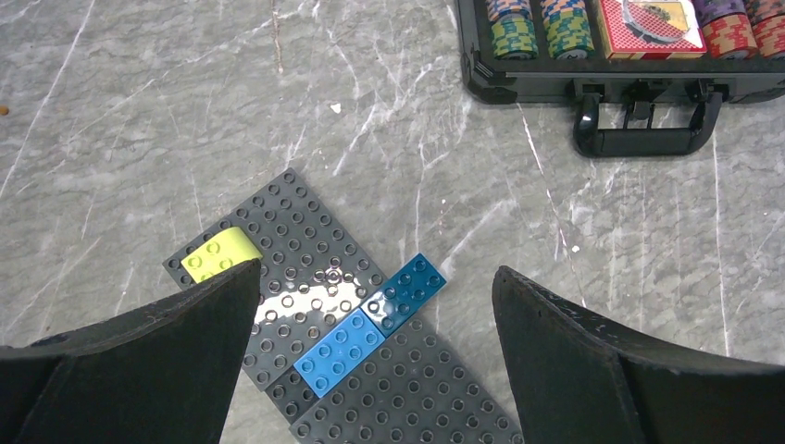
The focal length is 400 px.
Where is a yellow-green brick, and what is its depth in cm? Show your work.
Pixel: (221, 254)
Edges: (184, 267), (250, 241)
Apparent span = sqrt((250 - 184)**2 + (267 - 241)**2) = 71 px
Physical span ~ 5.0 cm
Distance from the camera = focal length * physical span / apparent span = 400 * 5.0 / 71 = 28.2 cm
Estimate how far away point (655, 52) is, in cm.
35.5
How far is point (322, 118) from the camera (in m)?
0.379
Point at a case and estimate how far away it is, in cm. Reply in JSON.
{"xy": [555, 88], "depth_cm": 36.8}
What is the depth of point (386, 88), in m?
0.393
